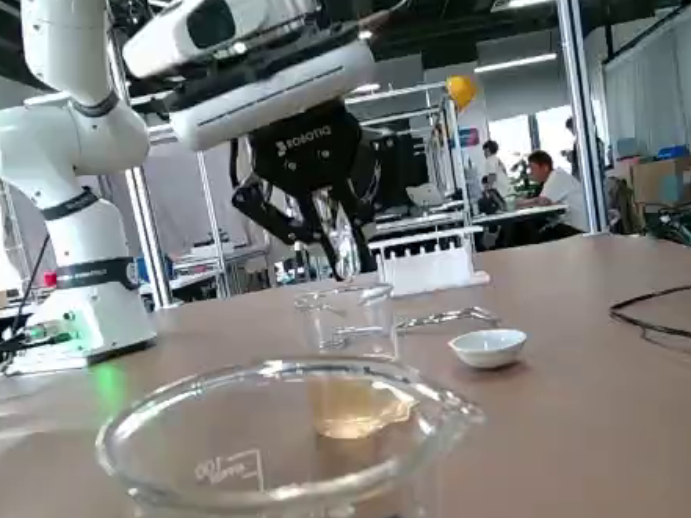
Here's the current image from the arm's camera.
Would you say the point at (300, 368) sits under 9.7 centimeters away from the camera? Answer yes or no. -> no
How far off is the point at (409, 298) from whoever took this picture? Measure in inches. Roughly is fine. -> 40 inches
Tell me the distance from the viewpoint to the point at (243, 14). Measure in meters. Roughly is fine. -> 0.36 meters
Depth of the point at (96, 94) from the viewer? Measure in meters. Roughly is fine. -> 0.86 meters
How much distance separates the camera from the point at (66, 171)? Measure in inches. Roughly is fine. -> 35 inches
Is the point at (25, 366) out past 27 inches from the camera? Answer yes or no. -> yes
